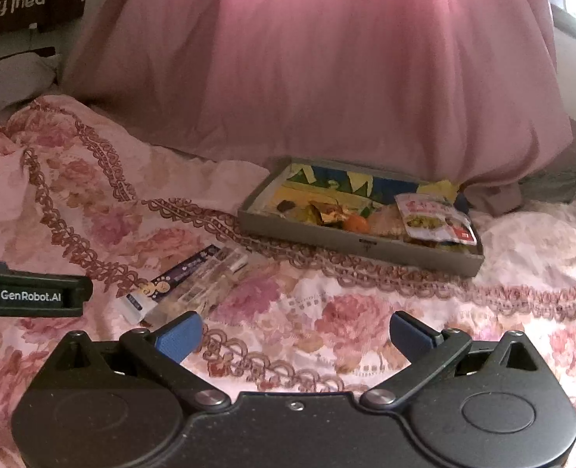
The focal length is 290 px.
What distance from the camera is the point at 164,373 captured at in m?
0.064

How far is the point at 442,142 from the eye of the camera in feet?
1.590

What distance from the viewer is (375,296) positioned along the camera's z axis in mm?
317

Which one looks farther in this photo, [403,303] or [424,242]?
[424,242]

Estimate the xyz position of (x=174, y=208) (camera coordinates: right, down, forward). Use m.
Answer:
(-0.182, -0.041, 0.444)

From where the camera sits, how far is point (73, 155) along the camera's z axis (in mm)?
430

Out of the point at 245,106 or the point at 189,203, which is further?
the point at 245,106

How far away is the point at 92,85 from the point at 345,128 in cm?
80.1

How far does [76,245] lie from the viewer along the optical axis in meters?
0.379

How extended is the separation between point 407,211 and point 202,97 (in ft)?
1.971

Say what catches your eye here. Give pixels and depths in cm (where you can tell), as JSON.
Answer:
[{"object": "clear wrapped bar", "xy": [210, 282]}, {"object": "flowered bedspread", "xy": [331, 313], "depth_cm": 30.0}, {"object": "tray", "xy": [354, 248], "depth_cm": 36.8}, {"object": "dark blue packet", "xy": [176, 277], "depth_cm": 32.7}, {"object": "pouch", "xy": [434, 218], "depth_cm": 35.7}]

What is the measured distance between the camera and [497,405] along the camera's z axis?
4.3cm

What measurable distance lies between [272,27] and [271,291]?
0.587 m

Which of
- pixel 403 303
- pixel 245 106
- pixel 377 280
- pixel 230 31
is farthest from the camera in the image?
pixel 245 106

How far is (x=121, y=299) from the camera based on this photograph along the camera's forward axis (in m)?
0.279

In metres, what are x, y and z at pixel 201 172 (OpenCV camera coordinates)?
(-0.176, -0.127, 0.569)

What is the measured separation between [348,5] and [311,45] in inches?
5.34

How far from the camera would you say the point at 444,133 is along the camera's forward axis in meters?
0.473
